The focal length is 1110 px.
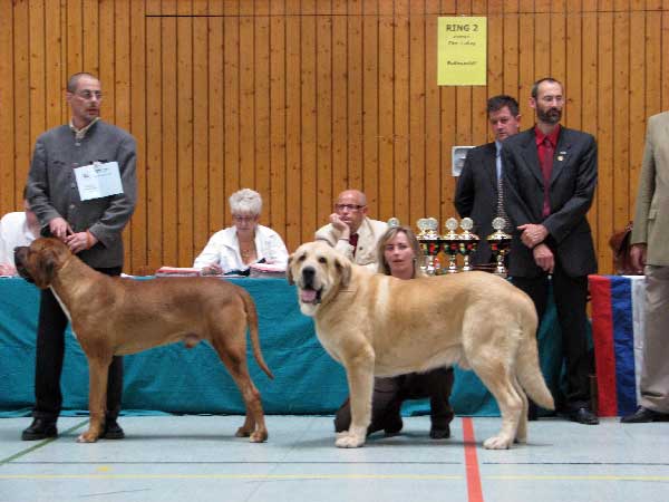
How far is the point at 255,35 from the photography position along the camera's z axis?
9.06 meters

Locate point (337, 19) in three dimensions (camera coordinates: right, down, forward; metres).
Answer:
(0.02, -1.88, 9.03)

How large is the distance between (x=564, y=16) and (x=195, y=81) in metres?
3.03

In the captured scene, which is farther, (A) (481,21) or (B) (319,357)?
(A) (481,21)

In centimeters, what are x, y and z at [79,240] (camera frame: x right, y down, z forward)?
(-127, -5, 554)

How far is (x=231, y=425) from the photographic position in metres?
6.08

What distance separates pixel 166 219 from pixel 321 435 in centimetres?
387

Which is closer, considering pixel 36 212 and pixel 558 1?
pixel 36 212

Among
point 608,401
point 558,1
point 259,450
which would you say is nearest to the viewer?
point 259,450

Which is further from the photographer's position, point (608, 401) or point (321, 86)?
point (321, 86)

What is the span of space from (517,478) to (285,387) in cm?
225

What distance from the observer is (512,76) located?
8953 millimetres

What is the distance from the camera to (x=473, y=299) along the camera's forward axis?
5180mm

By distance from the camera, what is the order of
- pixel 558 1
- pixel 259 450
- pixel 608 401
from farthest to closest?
pixel 558 1, pixel 608 401, pixel 259 450

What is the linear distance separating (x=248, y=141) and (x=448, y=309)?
4245 mm

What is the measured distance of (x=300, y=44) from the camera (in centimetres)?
906

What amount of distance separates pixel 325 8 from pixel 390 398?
14.3ft

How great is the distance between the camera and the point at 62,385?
6469 millimetres

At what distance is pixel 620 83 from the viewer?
8930 millimetres

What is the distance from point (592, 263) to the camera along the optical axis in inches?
243

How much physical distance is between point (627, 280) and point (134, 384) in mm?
2887

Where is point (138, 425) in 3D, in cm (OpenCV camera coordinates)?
(-108, 96, 612)

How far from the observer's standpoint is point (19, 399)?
6.47 metres
